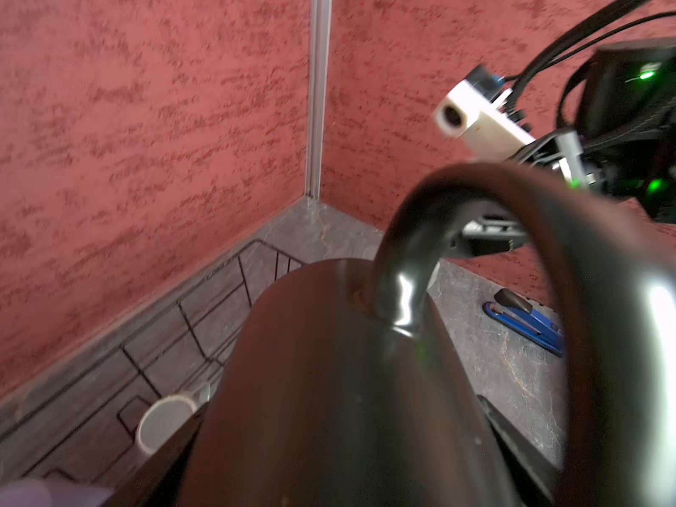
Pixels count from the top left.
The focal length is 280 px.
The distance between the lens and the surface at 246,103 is 57 centimetres.
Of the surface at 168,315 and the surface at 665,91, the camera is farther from the surface at 168,315.
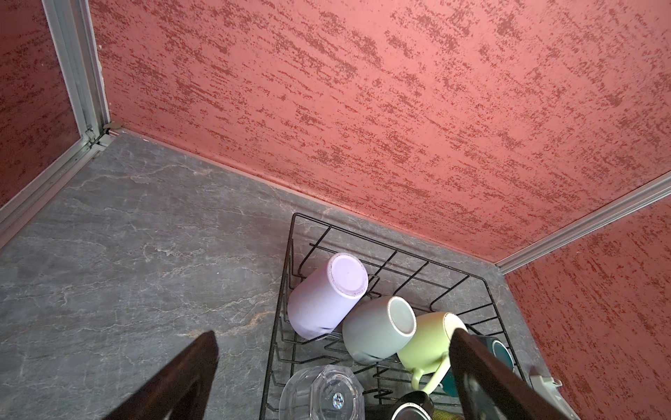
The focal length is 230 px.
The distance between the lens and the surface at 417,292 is 57 centimetres.
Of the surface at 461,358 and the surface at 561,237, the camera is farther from the surface at 561,237.
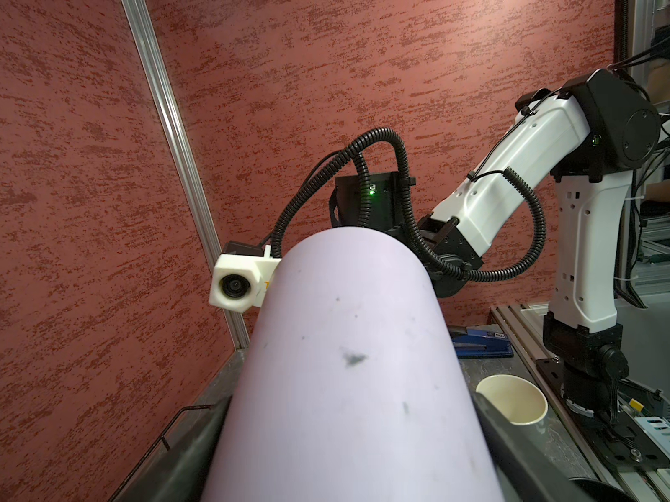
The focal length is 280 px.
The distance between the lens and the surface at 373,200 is 26 centimetres.
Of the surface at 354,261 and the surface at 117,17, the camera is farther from the surface at 117,17.
